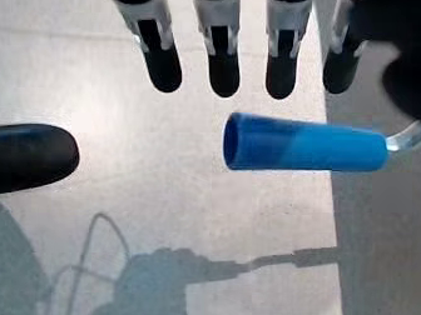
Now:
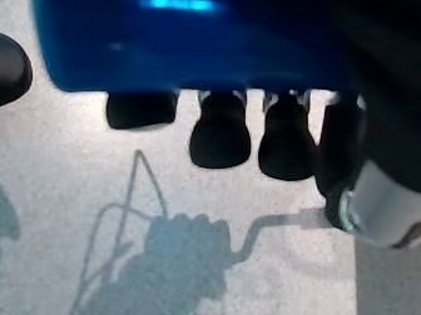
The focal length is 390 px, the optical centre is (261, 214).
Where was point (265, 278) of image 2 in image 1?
[268, 312]
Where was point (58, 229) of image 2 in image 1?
[101, 281]
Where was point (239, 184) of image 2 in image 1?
[245, 234]
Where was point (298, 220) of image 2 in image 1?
[293, 262]
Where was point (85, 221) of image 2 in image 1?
[123, 273]
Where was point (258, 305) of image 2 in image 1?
out of view
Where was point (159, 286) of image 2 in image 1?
out of view
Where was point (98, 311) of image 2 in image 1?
out of view
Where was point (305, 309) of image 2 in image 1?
out of view
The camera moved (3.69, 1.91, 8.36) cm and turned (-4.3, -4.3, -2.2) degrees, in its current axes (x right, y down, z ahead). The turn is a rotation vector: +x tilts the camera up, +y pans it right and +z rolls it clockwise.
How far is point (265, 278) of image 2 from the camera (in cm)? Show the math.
In image 1: (268, 312)
Lens distortion: small
With the camera's turn undone = (268, 312) rotated by (4.3, 4.3, 2.2) degrees = (294, 282)
Disparity in x = 294 − 265 = 29 px
Pixels from centre = 294 − 261 = 33 px
Depth = (focal length × move right − pixels from centre × move ahead) ÷ disparity = (390 × 3.69 − 33 × 8.36) ÷ 29 = (1439.1 − 275.88) ÷ 29 = 1163.22 ÷ 29 = 40.1 cm
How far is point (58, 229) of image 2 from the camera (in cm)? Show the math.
In image 1: (101, 281)
Lens distortion: small
With the camera's turn undone = (101, 281) rotated by (4.3, 4.3, 2.2) degrees = (134, 244)
Disparity in x = 134 − 58 = 76 px
Pixels from centre = 134 − 261 = -127 px
Depth = (focal length × move right − pixels from centre × move ahead) ÷ disparity = (390 × 3.69 − (-127) × 8.36) ÷ 76 = (1439.1 − (-1061.72)) ÷ 76 = 2500.82 ÷ 76 = 32.9 cm
